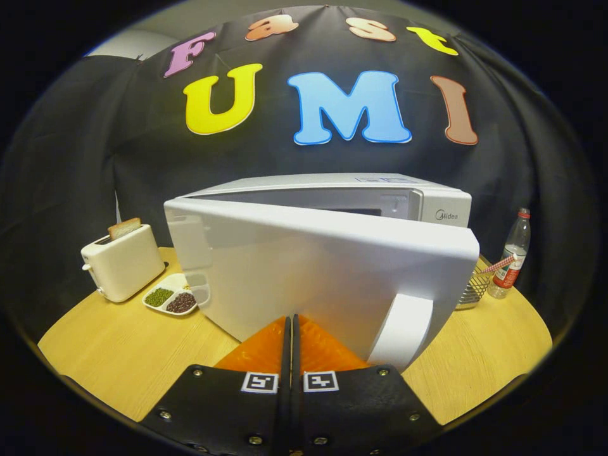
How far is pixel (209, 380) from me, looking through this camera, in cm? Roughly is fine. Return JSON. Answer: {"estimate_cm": 5}
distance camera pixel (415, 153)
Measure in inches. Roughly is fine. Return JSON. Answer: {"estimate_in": 20}
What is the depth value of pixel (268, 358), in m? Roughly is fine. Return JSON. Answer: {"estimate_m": 0.08}
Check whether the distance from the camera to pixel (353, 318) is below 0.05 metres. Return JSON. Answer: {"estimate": false}
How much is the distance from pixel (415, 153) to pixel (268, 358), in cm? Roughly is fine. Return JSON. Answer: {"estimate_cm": 62}
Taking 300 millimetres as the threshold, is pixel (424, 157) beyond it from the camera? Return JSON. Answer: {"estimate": true}
